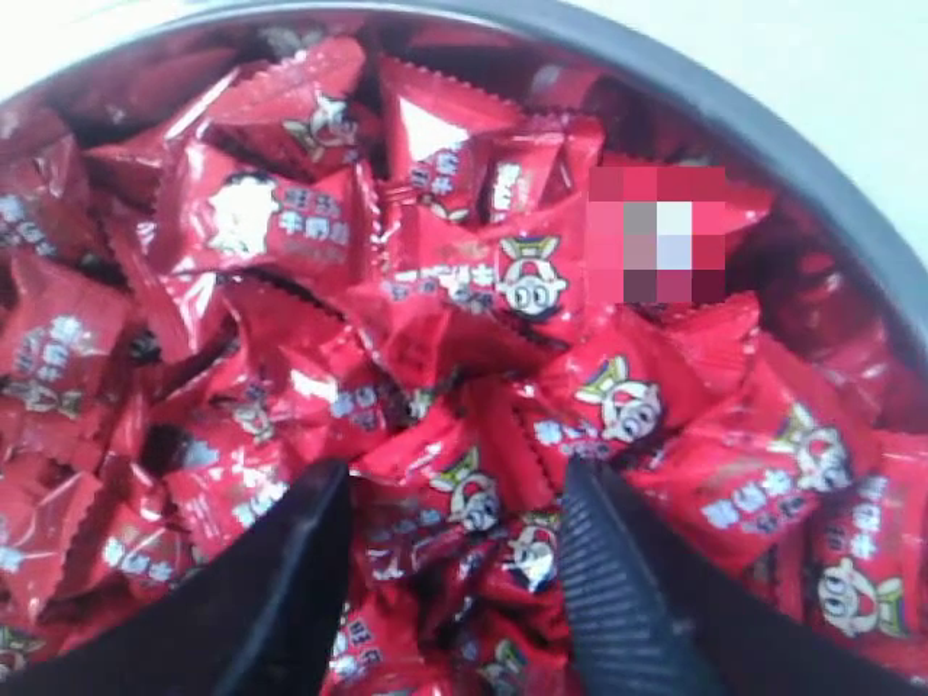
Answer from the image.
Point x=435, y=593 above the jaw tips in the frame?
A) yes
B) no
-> B)
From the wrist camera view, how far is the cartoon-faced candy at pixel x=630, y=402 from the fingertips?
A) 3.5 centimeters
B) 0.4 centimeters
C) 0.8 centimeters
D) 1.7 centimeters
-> A)
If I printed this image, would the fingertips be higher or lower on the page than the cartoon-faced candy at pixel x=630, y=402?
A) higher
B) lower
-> B)
